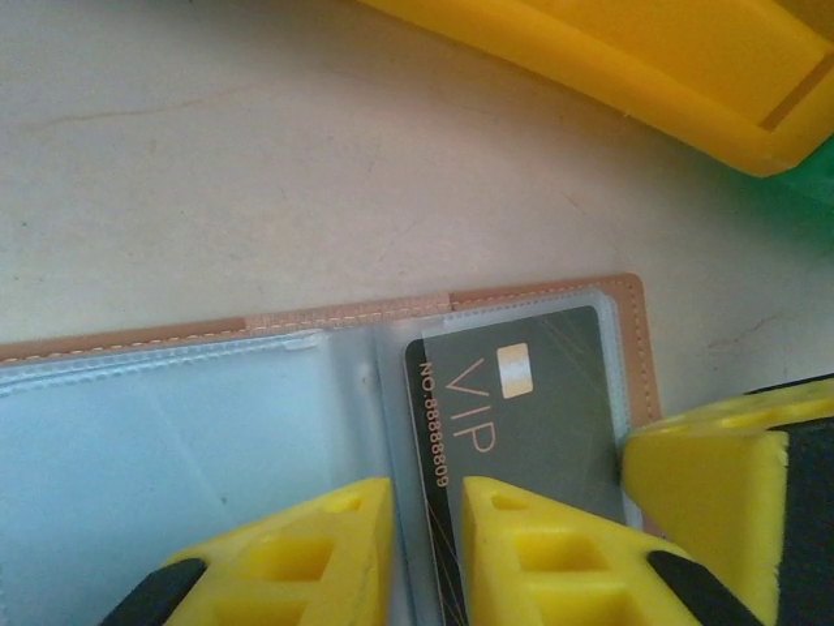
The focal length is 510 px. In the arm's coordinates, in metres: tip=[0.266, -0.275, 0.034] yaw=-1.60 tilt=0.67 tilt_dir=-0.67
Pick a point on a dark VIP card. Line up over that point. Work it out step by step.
Dark VIP card: at (511, 404)
Going straight down, the gripper lands at: (397, 485)
Offset right in the image ≈ 0.028 m
Offset up in the image ≈ 0.015 m
Image right, in the arm's axes = (cos(yaw), sin(yaw)) = (cos(-1.60), sin(-1.60)) = (-0.029, -1.000)
Image up, in the arm's axes = (-sin(yaw), cos(yaw)) = (1.000, -0.029)
Move = offset right × image right + offset up × image up = 0.028 × (-0.029, -1.000) + 0.015 × (1.000, -0.029) = (0.014, -0.028) m
Goal = tip + move = (0.266, -0.275) + (0.014, -0.028) = (0.280, -0.303) m
Distance to move = √(0.014² + (-0.028)²) = 0.031 m
Lined up to begin with (within 0.02 m)? 0.031 ≥ 0.02, so no
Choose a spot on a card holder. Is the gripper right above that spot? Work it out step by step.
Card holder: at (151, 449)
Going straight down, the gripper lands at: (397, 485)
Offset right in the image ≈ -0.046 m
Offset up in the image ≈ 0.011 m
Image right, in the arm's axes = (cos(yaw), sin(yaw)) = (cos(-1.60), sin(-1.60)) = (-0.029, -1.000)
Image up, in the arm's axes = (-sin(yaw), cos(yaw)) = (1.000, -0.029)
Move = offset right × image right + offset up × image up = -0.046 × (-0.029, -1.000) + 0.011 × (1.000, -0.029) = (0.012, 0.046) m
Goal = tip + move = (0.266, -0.275) + (0.012, 0.046) = (0.278, -0.229) m
Distance to move = √(0.012² + 0.046²) = 0.048 m
Lined up (within 0.02 m)? 0.048 ≥ 0.02, so no
